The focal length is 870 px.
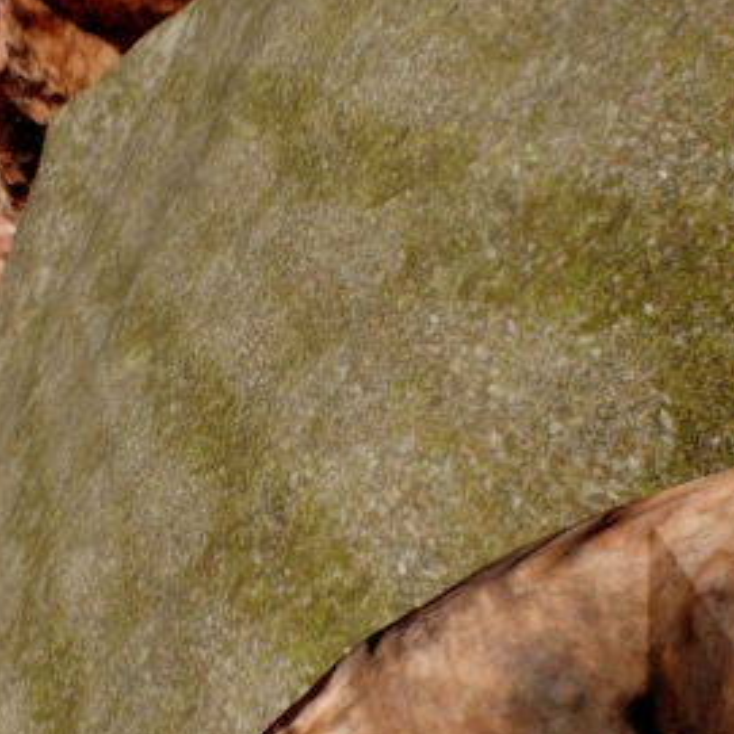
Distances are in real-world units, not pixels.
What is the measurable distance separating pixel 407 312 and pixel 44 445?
27.1ft

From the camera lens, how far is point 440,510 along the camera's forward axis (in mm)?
6058

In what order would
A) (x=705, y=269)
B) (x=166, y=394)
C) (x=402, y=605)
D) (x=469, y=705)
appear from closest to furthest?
(x=469, y=705) → (x=705, y=269) → (x=402, y=605) → (x=166, y=394)

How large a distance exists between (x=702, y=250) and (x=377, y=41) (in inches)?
219

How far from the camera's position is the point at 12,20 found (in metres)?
27.1

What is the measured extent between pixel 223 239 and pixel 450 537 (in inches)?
224

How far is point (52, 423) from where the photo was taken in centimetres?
1345

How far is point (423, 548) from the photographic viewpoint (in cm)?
598

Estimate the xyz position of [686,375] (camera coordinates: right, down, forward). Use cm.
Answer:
(181, 7, 516)

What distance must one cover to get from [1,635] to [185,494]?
3999 mm

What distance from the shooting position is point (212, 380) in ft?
29.9

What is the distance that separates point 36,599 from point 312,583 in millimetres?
5137

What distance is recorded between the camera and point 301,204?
9444 millimetres

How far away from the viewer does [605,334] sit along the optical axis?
5.79 meters

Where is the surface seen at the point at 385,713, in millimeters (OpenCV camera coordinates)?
(86, 1837, 4464)

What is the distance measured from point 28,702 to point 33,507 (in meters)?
3.73

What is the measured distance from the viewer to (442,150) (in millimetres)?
8058

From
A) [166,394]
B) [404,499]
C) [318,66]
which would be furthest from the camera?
[318,66]

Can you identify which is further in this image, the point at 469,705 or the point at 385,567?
the point at 385,567

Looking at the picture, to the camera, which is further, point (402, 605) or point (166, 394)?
point (166, 394)

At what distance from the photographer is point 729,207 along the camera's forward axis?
17.6 ft

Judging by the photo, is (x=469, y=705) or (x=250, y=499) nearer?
(x=469, y=705)

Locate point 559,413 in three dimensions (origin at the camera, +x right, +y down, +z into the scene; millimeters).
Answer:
(1232, 326, 5800)
